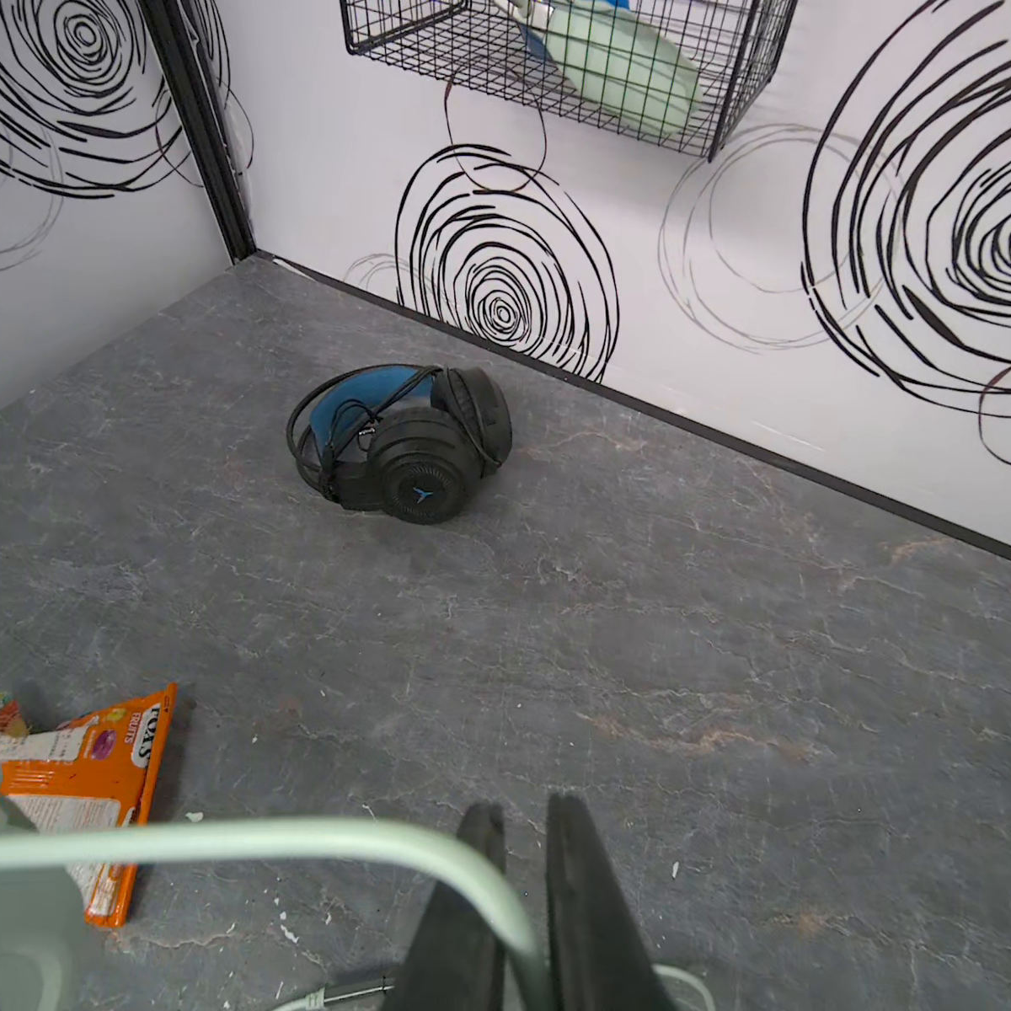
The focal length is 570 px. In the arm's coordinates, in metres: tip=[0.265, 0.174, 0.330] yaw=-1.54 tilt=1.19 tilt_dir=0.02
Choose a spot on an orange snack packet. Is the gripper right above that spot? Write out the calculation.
Orange snack packet: at (82, 770)
Going straight down, the gripper lands at: (499, 978)
Offset right in the image ≈ -0.264 m
Offset up in the image ≈ 0.096 m
Image right, in the arm's axes = (cos(yaw), sin(yaw)) = (cos(-1.54), sin(-1.54)) = (0.031, -1.000)
Image up, in the arm's axes = (-sin(yaw), cos(yaw)) = (1.000, 0.031)
Move = offset right × image right + offset up × image up = -0.264 × (0.031, -1.000) + 0.096 × (1.000, 0.031) = (0.088, 0.267) m
New position = tip + move = (0.265, 0.174) + (0.088, 0.267) = (0.353, 0.441) m
Distance to move = √(0.088² + 0.267²) = 0.281 m
Lined up (within 0.02 m)? 0.281 ≥ 0.02, so no
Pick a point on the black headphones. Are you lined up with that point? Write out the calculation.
Black headphones: at (409, 430)
Going straight down, the gripper lands at: (499, 978)
Offset right in the image ≈ -0.081 m
Offset up in the image ≈ 0.327 m
Image right, in the arm's axes = (cos(yaw), sin(yaw)) = (cos(-1.54), sin(-1.54)) = (0.031, -1.000)
Image up, in the arm's axes = (-sin(yaw), cos(yaw)) = (1.000, 0.031)
Move = offset right × image right + offset up × image up = -0.081 × (0.031, -1.000) + 0.327 × (1.000, 0.031) = (0.324, 0.091) m
New position = tip + move = (0.265, 0.174) + (0.324, 0.091) = (0.589, 0.265) m
Distance to move = √(0.324² + 0.091²) = 0.337 m
Lined up (within 0.02 m)? 0.337 ≥ 0.02, so no
